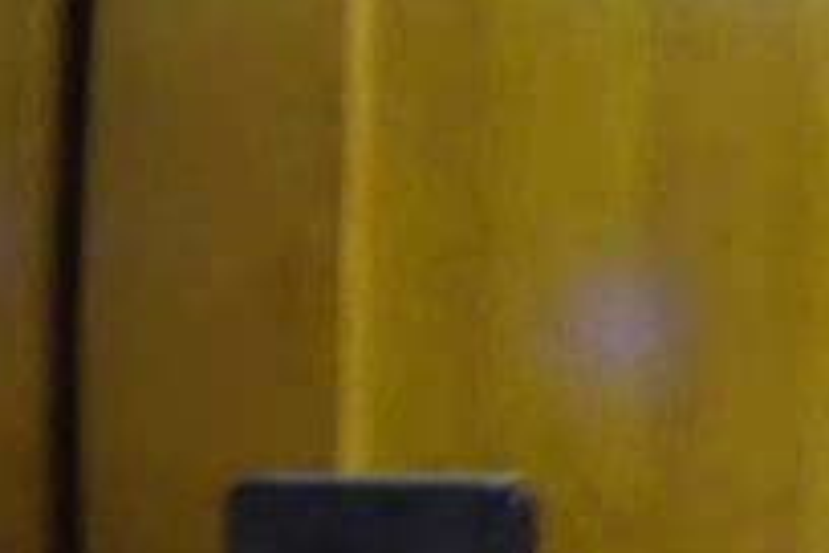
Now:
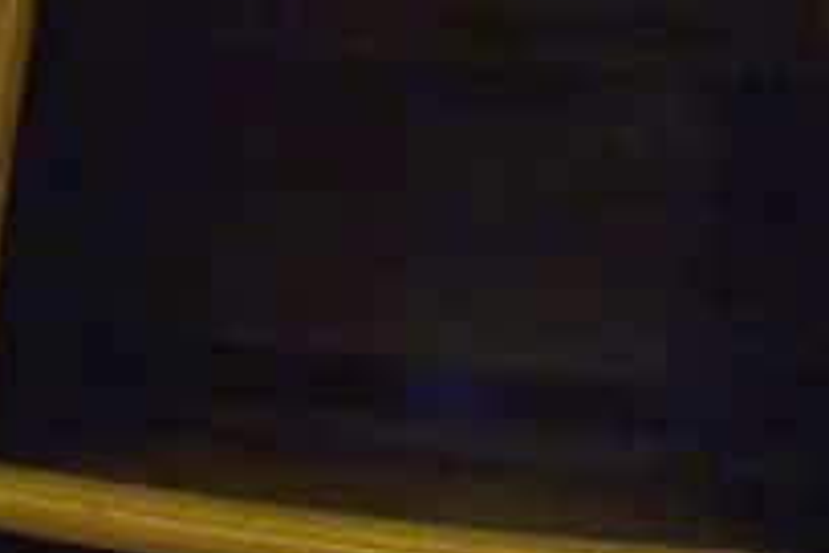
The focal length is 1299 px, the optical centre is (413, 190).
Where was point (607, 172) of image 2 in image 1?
hidden
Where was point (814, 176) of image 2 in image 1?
out of view
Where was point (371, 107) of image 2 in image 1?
out of view
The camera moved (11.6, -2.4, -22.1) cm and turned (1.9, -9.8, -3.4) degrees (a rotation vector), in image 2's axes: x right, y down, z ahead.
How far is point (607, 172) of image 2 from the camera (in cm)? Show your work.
Match in image 1: hidden, so can't triangulate
Depth: about 66.9 cm
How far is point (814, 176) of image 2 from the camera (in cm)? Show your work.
Match in image 1: out of view, so can't triangulate
Depth: about 65.6 cm
